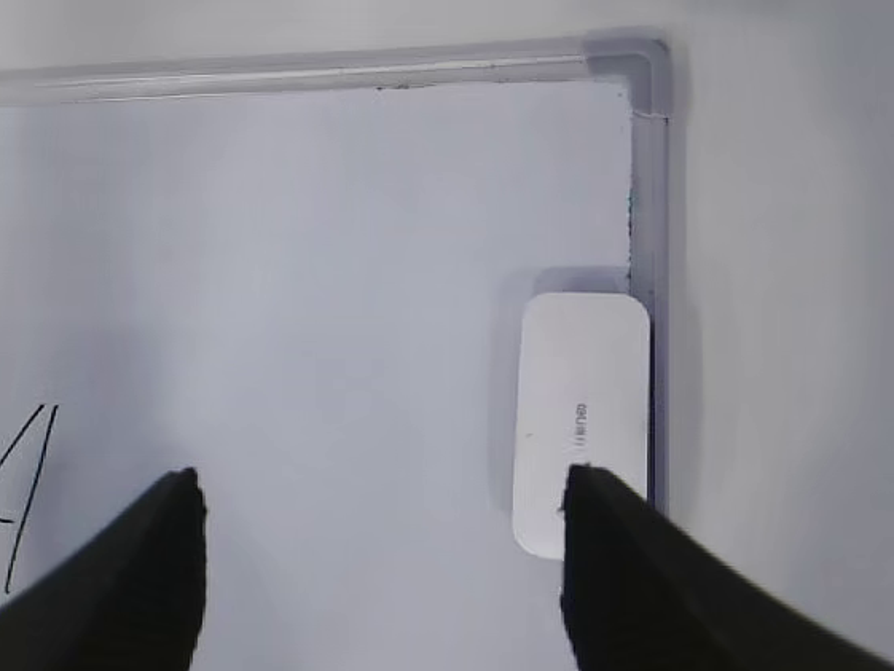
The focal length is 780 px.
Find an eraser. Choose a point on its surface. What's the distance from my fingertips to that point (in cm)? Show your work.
Where the fingertips would meet: at (380, 517), depth ~ 12.1 cm
Eraser: at (579, 418), depth ~ 38.9 cm
Forward = object depth - fingertip depth = 38.9 - 12.1 = 26.8 cm
Right of the fingertips ~ 9.6 cm
Down from the fingertips ~ 0.7 cm
Total distance = sqrt(forward**2 + right**2 + down**2) = sqrt(26.8**2 + 9.6**2 + 0.7**2) = 28.5 cm
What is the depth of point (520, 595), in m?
0.401
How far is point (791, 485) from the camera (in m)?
0.388
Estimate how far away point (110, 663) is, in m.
0.083
